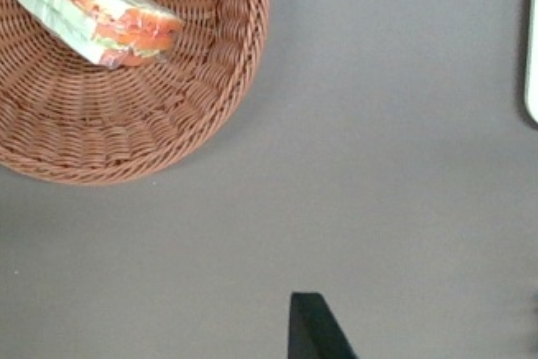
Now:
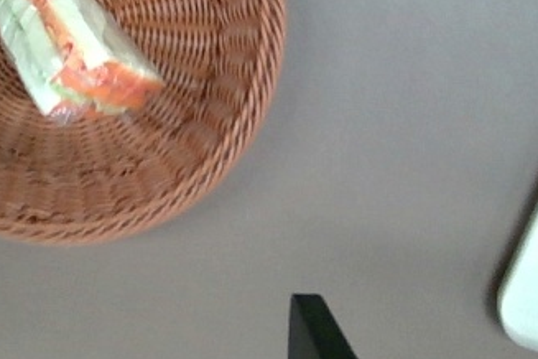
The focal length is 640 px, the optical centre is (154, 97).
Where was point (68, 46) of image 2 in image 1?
[95, 8]
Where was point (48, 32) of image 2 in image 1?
[76, 4]
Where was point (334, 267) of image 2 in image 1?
[377, 125]
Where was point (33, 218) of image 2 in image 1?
[118, 161]
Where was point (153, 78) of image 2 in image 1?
[171, 17]
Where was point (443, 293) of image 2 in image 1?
[477, 116]
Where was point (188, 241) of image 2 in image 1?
[248, 144]
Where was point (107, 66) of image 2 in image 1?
[129, 13]
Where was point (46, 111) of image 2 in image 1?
[96, 61]
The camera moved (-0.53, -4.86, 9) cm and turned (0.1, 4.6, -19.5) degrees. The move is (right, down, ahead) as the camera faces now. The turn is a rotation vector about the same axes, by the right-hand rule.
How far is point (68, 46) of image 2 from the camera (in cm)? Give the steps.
In image 1: (95, 8)
Lens distortion: small
Without the rotation = (95, 8) rotated by (-0.1, -4.6, 19.5) degrees = (77, -15)
Disparity in y = -15 − 46 = -61 px
Pixels from centre = -15 − 97 = -112 px
Depth = (focal length × move down − pixels from centre × move ahead) ÷ disparity = (640 × (-4.86) − (-112) × 9) ÷ (-61) = (-3110.4 − (-1008)) ÷ (-61) = -2102.4 ÷ (-61) = 34.5 cm
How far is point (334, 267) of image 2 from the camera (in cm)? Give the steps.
In image 1: (377, 125)
Lens distortion: small
Without the rotation = (377, 125) rotated by (-0.1, -4.6, 19.5) degrees = (300, 188)
Disparity in y = 188 − 267 = -79 px
Pixels from centre = 188 − 97 = 91 px
Depth = (focal length × move down − pixels from centre × move ahead) ÷ disparity = (640 × (-4.86) − 91 × 9) ÷ (-79) = (-3110.4 − 819) ÷ (-79) = -3929.4 ÷ (-79) = 49.7 cm
